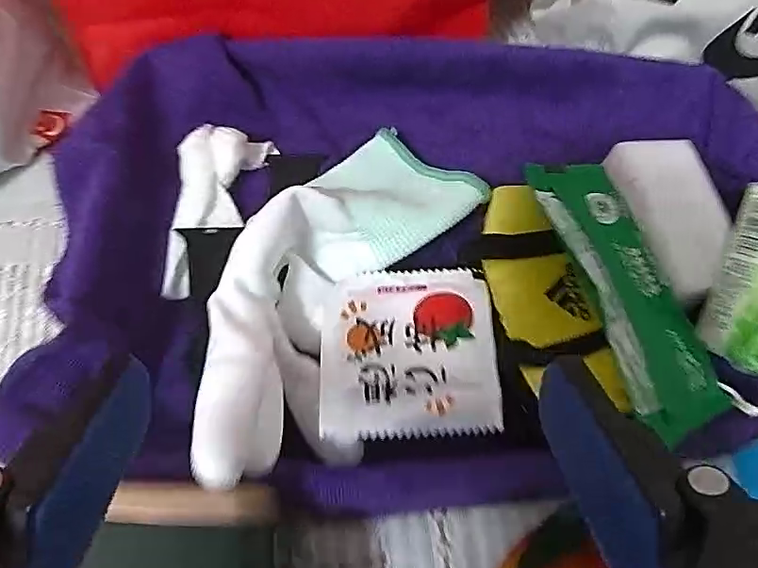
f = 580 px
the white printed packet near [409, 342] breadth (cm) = 6.4
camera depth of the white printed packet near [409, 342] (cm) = 20.5
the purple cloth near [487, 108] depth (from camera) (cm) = 30.0
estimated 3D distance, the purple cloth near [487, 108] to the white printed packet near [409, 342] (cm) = 14.9
